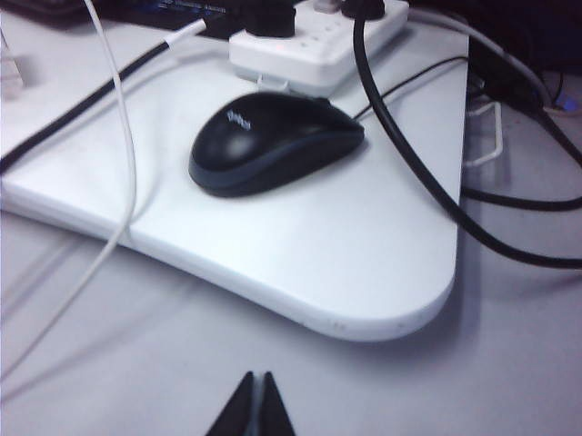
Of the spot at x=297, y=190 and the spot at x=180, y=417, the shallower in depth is the spot at x=180, y=417.
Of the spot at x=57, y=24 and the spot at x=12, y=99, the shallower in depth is the spot at x=12, y=99.
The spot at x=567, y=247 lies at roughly 28.5 cm from the camera.
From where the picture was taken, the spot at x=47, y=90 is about 30.4 cm away.
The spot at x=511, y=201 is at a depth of 31.0 cm.
